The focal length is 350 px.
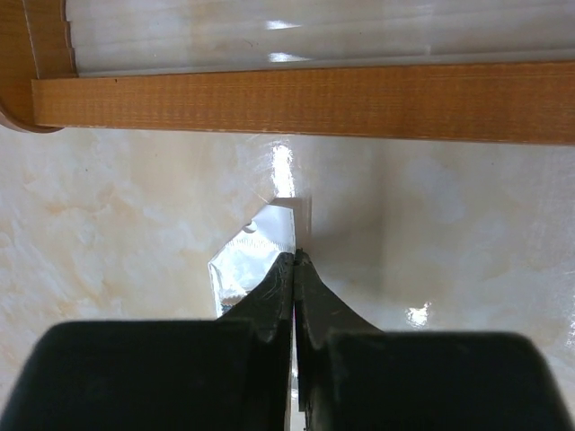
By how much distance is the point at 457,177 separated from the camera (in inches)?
4.67

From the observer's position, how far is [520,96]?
85 millimetres

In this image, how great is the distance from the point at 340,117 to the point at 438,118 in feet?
0.089

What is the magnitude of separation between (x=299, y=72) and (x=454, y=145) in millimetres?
56

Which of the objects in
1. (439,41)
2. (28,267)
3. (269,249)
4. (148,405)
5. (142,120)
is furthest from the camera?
(28,267)

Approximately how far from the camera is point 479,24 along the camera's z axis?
102 mm

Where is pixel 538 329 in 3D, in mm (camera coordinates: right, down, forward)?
(87, 40, 122)

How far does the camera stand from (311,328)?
0.238 ft

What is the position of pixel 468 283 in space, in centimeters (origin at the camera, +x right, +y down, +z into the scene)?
(6.4, 2.5, 12.7)

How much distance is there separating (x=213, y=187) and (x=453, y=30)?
109 mm

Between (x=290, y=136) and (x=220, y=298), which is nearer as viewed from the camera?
(x=290, y=136)

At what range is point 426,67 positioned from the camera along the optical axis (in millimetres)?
92

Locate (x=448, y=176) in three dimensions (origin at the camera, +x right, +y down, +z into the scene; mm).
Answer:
(54, -14, 119)

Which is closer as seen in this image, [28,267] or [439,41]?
[439,41]

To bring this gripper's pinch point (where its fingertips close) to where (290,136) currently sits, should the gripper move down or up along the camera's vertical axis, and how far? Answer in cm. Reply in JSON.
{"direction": "up", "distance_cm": 5.1}

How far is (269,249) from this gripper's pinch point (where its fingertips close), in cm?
1.4

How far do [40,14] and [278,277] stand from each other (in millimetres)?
153

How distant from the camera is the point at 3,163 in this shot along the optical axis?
21.7cm

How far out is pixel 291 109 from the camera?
0.357 feet

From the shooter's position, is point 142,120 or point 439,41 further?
point 142,120

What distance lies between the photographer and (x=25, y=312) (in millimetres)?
259

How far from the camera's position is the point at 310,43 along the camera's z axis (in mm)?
123

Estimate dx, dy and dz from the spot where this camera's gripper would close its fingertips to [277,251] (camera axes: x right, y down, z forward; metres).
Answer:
(-0.007, -0.003, 0.005)

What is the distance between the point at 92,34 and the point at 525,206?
0.616 ft

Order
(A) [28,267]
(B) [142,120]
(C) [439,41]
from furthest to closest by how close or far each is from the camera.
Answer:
(A) [28,267], (B) [142,120], (C) [439,41]

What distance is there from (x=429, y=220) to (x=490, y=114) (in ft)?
0.153

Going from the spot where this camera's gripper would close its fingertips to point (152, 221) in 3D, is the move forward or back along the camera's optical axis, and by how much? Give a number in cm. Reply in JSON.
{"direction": "forward", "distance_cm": 3.1}
